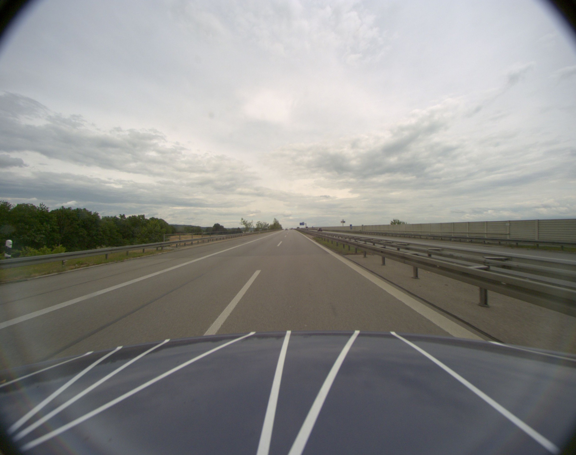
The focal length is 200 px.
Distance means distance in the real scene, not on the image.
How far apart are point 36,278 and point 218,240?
1957 centimetres

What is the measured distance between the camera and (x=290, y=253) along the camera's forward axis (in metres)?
12.9

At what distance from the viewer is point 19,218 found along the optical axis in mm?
55262

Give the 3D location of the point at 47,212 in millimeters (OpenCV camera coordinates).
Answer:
(-77093, -5512, 64611)

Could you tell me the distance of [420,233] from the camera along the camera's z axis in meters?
30.0

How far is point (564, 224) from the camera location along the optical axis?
14269mm

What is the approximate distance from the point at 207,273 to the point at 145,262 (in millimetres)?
5871

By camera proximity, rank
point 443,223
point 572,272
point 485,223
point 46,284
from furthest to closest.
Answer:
point 443,223 → point 485,223 → point 572,272 → point 46,284

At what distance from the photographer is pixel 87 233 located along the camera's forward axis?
239 ft

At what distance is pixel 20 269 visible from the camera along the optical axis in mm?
7028

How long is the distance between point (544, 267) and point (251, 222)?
63.4 metres

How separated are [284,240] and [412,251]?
1870 centimetres

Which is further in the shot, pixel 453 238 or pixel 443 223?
pixel 443 223

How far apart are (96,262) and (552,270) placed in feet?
66.5

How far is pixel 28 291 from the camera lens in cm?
601

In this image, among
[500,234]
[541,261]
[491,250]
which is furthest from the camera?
[500,234]

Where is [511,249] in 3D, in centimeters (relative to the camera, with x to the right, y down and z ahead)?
(1785, 158, 1625)

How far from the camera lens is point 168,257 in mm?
12876

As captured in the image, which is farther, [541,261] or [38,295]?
[541,261]

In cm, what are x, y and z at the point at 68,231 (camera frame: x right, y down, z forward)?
(-7707, 53, 7065)

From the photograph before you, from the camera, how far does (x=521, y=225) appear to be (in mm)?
16791

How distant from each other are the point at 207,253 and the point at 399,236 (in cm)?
3345

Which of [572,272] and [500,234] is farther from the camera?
[500,234]
